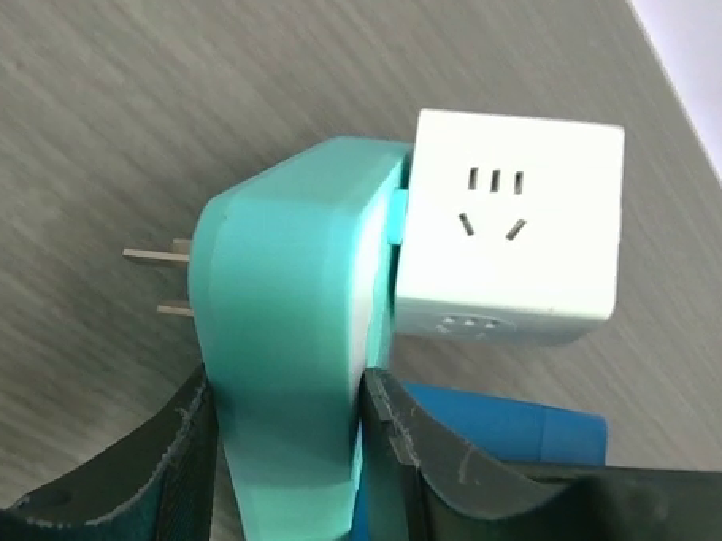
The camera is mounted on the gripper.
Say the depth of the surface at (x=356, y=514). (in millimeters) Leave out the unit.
167
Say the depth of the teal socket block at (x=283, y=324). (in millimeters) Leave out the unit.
121
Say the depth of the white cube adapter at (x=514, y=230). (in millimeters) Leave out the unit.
180
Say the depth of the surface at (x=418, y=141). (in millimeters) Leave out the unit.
189
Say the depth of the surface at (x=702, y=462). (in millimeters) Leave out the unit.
455
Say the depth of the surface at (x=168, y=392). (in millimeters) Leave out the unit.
183
